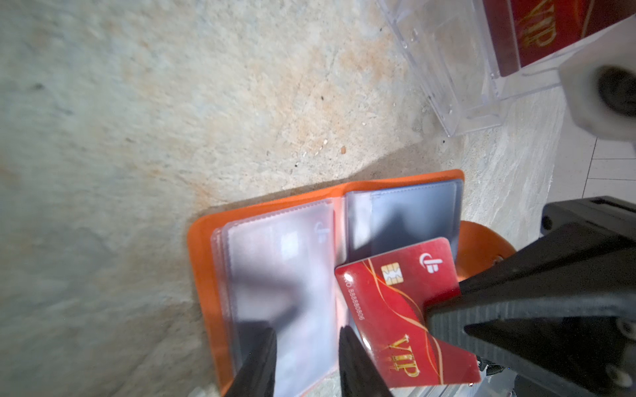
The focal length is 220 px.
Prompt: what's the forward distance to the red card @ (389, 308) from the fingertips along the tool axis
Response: 0.019 m.

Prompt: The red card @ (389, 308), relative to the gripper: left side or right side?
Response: Right.

